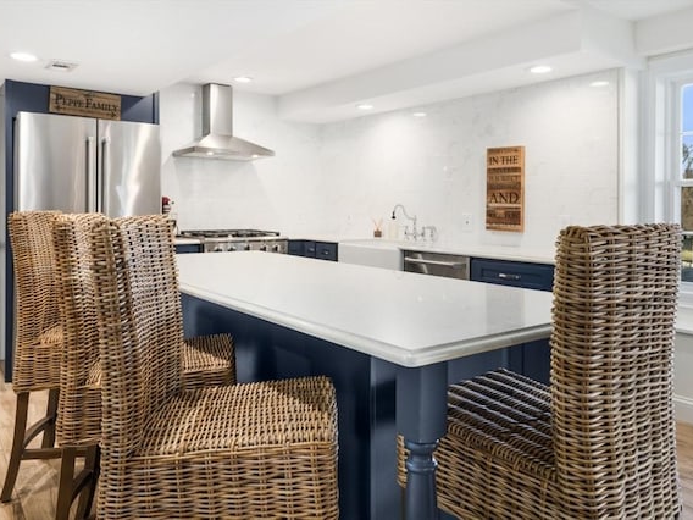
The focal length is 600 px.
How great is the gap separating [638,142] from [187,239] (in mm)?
3431

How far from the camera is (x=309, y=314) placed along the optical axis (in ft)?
5.02

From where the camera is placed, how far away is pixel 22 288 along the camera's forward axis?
8.13ft

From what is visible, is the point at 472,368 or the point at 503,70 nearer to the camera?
the point at 472,368

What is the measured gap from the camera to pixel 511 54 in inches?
151

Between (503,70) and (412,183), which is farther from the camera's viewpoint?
(412,183)

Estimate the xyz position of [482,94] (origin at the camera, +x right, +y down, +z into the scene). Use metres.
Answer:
(1.09, -1.32, 4.77)

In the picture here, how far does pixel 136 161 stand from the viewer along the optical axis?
4653 millimetres

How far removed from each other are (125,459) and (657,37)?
3824 mm

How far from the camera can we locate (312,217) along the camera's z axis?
6.56m

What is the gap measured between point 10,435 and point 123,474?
7.84 ft

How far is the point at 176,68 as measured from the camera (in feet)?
13.0

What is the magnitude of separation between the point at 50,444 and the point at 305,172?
4258 mm

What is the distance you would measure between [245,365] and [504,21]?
271cm

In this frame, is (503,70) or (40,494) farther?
(503,70)

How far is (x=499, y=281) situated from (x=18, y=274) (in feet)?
9.21

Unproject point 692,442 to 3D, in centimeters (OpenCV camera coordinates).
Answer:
(181, 96, 312)

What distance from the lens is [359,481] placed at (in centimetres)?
171

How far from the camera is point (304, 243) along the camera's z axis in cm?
577

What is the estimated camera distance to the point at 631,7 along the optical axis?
351 centimetres

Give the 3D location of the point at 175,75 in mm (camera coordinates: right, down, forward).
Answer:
(-1172, -1265, 4119)

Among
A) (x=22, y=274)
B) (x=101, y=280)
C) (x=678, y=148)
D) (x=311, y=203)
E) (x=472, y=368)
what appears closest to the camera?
(x=101, y=280)

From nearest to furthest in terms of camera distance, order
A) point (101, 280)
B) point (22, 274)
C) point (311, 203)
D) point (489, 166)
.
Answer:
point (101, 280) < point (22, 274) < point (489, 166) < point (311, 203)
